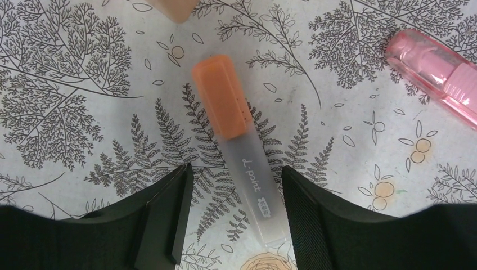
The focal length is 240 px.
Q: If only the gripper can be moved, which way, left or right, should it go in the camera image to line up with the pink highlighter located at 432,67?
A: right
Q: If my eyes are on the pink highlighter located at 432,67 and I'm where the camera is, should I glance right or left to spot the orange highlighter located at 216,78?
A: left
